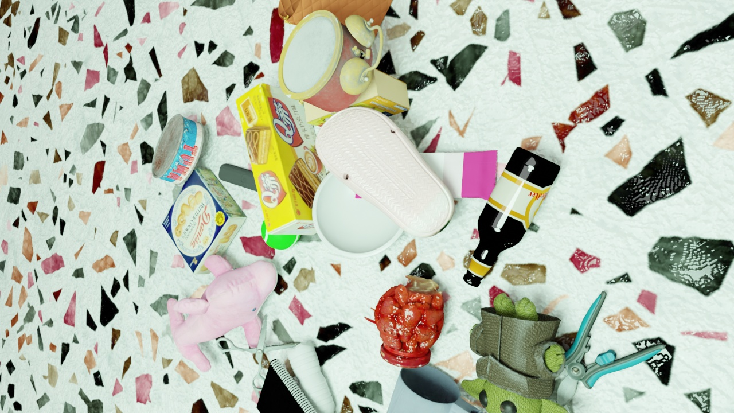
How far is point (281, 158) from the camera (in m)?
0.802
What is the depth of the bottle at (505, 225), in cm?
65.7
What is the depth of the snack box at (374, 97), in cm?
77.4
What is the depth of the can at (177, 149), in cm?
100.9
